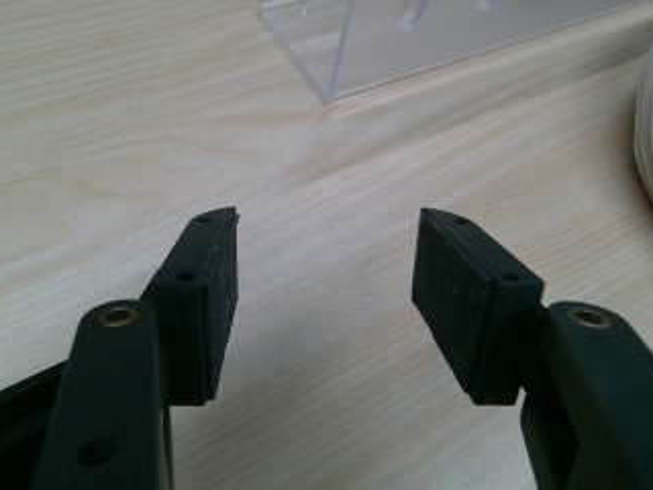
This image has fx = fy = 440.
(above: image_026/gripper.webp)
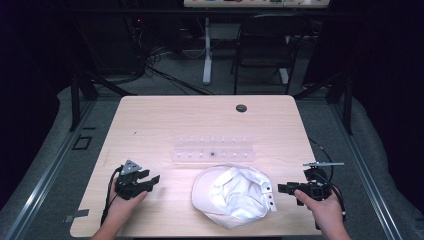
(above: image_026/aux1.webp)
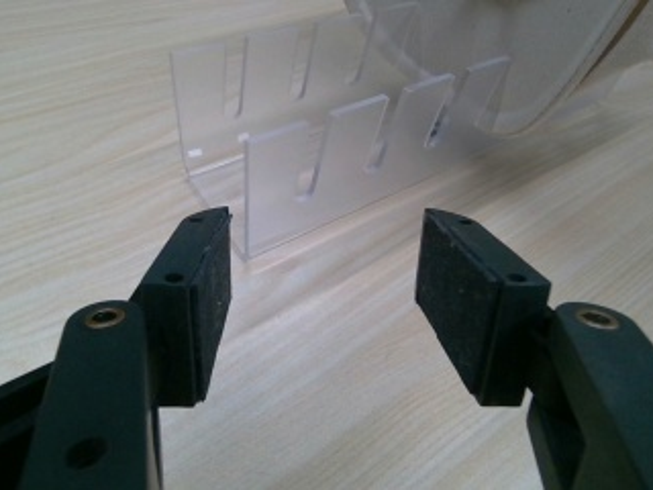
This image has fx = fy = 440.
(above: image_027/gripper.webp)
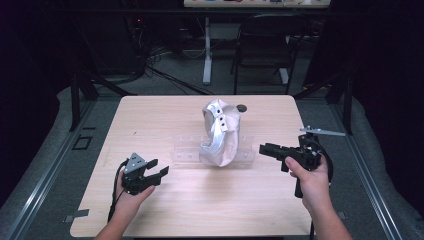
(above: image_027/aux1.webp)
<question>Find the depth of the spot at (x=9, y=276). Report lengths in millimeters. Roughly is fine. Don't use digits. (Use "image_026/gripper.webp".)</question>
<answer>One hundred twenty-seven millimetres.</answer>
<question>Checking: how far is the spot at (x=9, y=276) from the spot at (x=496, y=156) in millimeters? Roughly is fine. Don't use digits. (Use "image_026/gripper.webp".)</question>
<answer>One hundred eighty-one millimetres.</answer>
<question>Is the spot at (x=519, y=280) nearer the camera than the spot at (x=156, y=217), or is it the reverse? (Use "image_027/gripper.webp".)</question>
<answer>The spot at (x=519, y=280).</answer>
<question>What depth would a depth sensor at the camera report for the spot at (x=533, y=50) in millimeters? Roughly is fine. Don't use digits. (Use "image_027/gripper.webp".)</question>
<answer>One hundred ninety-eight millimetres.</answer>
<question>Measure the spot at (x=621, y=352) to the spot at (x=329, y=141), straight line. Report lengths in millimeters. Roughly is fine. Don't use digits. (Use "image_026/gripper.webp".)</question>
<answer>One hundred twenty-eight millimetres.</answer>
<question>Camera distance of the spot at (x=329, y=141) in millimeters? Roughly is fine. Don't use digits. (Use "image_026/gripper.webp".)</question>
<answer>One hundred seventy-four millimetres.</answer>
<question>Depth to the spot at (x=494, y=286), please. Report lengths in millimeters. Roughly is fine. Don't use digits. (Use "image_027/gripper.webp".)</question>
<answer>Eighty millimetres.</answer>
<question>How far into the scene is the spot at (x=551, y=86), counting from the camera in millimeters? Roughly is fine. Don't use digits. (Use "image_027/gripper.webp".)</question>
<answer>One hundred eighty-four millimetres.</answer>
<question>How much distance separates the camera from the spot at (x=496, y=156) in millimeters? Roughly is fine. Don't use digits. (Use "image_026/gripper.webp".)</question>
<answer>One hundred eighty-five millimetres.</answer>
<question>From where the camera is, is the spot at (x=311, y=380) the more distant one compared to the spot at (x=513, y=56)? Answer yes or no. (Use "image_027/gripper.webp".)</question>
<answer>No.</answer>
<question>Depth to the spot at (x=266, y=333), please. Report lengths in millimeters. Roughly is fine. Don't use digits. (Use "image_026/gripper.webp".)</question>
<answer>One hundred thirty-three millimetres.</answer>
